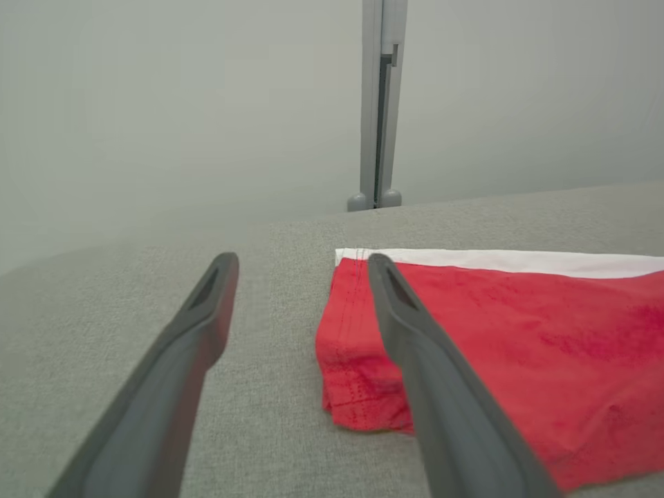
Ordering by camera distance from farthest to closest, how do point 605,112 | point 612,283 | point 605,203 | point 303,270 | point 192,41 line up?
1. point 605,112
2. point 192,41
3. point 605,203
4. point 303,270
5. point 612,283

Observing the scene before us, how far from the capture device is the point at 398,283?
0.09 meters

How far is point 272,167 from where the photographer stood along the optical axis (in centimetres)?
62.5

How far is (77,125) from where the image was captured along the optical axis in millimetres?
534

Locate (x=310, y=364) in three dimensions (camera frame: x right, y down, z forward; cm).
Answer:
(-1.5, 7.6, 22.4)

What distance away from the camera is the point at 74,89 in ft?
1.65

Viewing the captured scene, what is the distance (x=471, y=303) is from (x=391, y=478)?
0.395 feet

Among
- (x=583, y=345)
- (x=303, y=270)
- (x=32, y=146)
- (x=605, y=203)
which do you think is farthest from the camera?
(x=32, y=146)

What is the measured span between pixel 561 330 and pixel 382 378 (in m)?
0.12

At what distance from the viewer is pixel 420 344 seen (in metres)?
0.07

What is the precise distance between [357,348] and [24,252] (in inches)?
32.30

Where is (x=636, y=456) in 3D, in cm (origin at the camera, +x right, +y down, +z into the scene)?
(12.8, 8.7, 14.5)

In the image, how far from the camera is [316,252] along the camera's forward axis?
32.9 centimetres

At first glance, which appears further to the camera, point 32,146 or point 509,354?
point 32,146

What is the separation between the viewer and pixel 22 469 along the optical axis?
0.581 ft

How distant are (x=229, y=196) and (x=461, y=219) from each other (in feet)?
1.46

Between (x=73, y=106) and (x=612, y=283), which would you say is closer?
(x=612, y=283)

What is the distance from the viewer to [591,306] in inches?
8.43

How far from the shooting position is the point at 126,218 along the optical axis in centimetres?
65.0

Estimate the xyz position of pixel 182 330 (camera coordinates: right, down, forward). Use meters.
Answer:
(-0.033, 0.018, 0.073)

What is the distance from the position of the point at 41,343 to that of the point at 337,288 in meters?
0.24

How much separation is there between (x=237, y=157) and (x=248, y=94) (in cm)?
11.3

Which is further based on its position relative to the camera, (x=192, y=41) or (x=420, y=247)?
(x=192, y=41)
